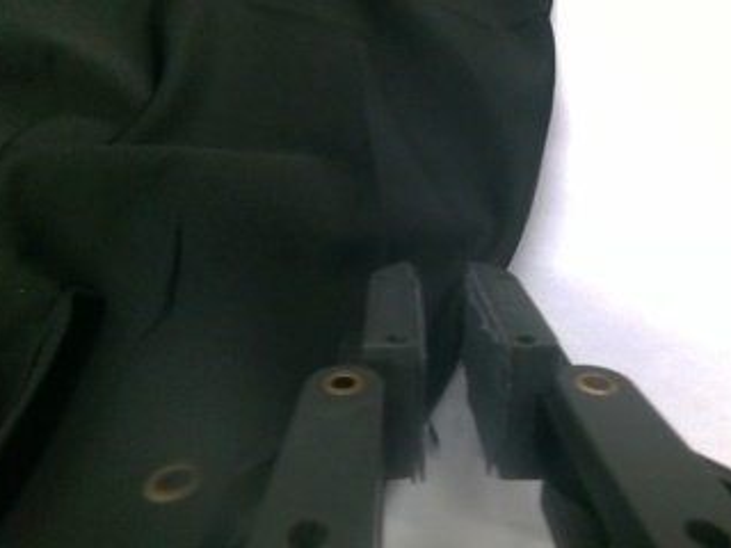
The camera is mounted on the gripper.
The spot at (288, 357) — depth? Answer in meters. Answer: 0.128
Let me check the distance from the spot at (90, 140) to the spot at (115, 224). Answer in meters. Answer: 0.038
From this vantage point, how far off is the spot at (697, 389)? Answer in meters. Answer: 0.124
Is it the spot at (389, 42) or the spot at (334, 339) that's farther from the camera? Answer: spot at (389, 42)
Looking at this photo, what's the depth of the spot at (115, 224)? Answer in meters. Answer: 0.145
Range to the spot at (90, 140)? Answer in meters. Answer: 0.163
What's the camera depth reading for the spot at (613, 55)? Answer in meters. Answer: 0.158
